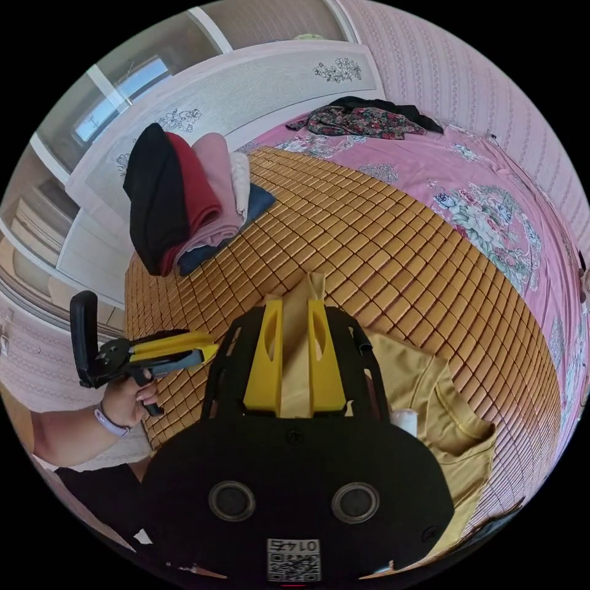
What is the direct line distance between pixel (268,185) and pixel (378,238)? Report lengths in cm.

approximately 31.2 centimetres

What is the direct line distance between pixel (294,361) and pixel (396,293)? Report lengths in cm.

approximately 16.3 centimetres

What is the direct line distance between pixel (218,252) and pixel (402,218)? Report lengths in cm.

approximately 35.9 centimetres

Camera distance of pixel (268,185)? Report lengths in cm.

approximately 37.8 centimetres

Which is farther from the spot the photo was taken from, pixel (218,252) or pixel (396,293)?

pixel (218,252)

